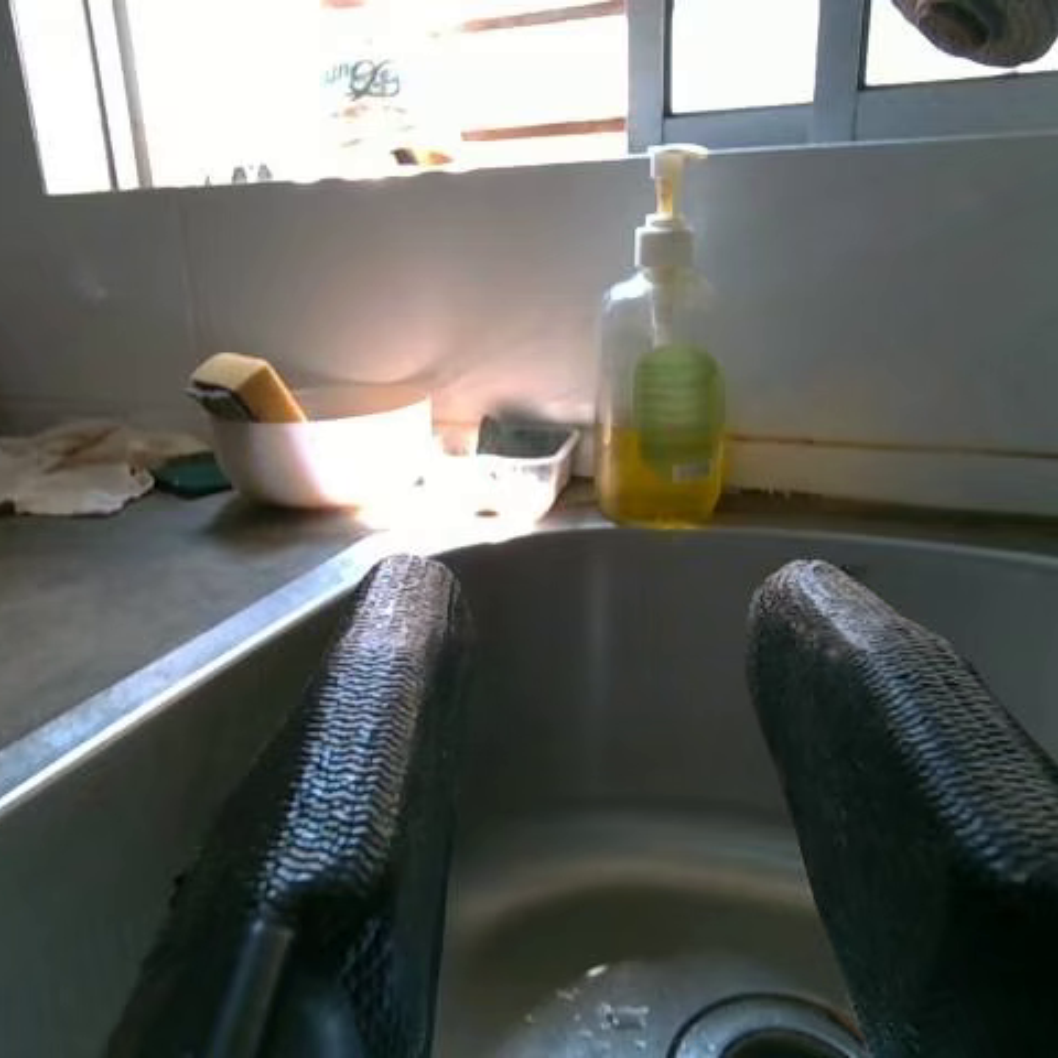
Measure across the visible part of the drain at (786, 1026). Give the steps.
Real size ≈ 7.2 cm
Endpoints: (688, 1026), (845, 1026)
Apparent size = 845 - 688 = 157 px
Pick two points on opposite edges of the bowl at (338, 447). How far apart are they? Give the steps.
Real size ≈ 12.3 cm
Endpoints: (214, 447), (430, 447)
Apparent size = 430 - 214 = 216 px
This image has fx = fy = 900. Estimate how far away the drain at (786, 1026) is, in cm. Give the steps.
Depth = focal length * real size / apparent size = 900 * 7.2 / 157 = 41.3 cm
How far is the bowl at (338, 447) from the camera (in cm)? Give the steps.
Depth = focal length * real size / apparent size = 900 * 12.3 / 216 = 51.2 cm
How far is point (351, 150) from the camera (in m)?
0.807
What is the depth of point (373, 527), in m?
0.487
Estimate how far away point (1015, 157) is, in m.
0.429
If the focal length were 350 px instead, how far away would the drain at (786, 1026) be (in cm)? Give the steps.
Depth = focal length * real size / apparent size = 350 * 7.2 / 157 = 16.1 cm
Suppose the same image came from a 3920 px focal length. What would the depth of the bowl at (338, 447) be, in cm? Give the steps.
Depth = focal length * real size / apparent size = 3920 * 12.3 / 216 = 223.2 cm
